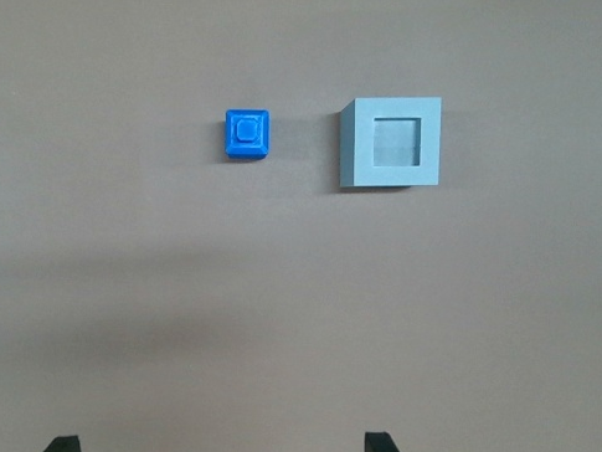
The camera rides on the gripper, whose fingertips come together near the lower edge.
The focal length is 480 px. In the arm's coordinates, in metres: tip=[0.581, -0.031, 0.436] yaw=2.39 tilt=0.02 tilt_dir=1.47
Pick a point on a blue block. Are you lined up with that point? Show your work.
Blue block: pixel (389, 134)
Where the gripper would land: (246, 258)
Error right in the image ≈ 0.157 m
Error up in the image ≈ 0.137 m
Image right, in the arm's axes = (cos(yaw), sin(yaw)) = (cos(2.39), sin(2.39)) = (-0.731, 0.683)
Image up, in the arm's axes = (-sin(yaw), cos(yaw)) = (-0.683, -0.731)
Move = error right × image right + error up × image up = 0.157 × (-0.731, 0.683) + 0.137 × (-0.683, -0.731) = (-0.208, 0.007) m
New position = tip + move = (0.581, -0.031) + (-0.208, 0.007) = (0.373, -0.024) m
Length of the move = √((-0.208)² + 0.007²) = 0.208 m
Lined up (within 0.02 m)? 0.208 ≥ 0.02, so no
